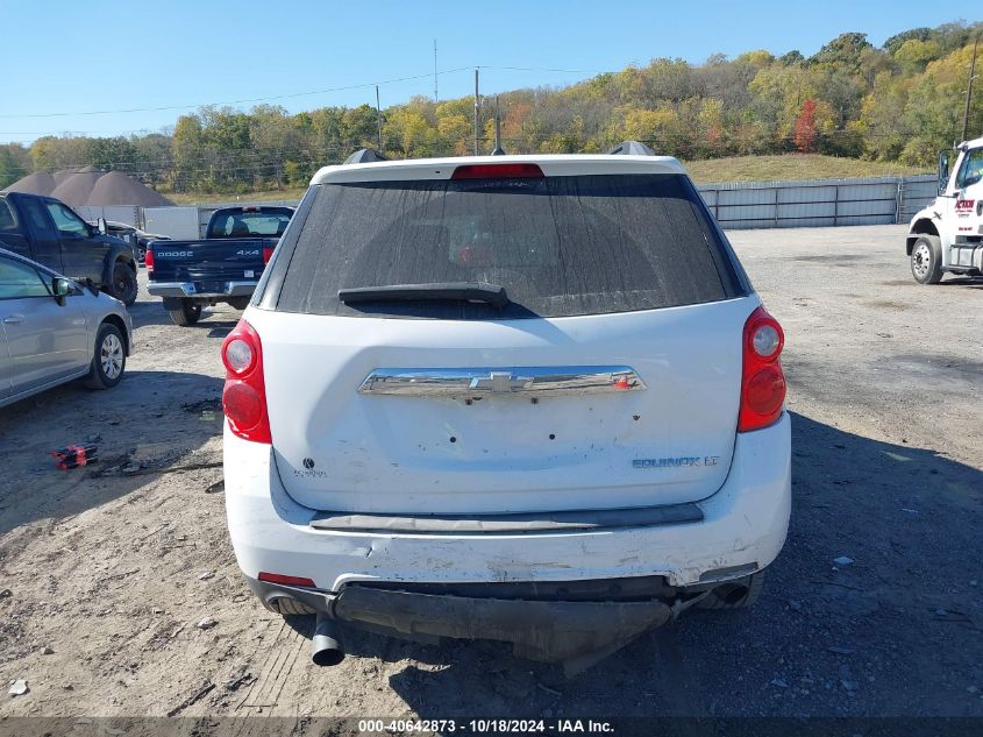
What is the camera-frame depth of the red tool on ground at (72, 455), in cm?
533.8
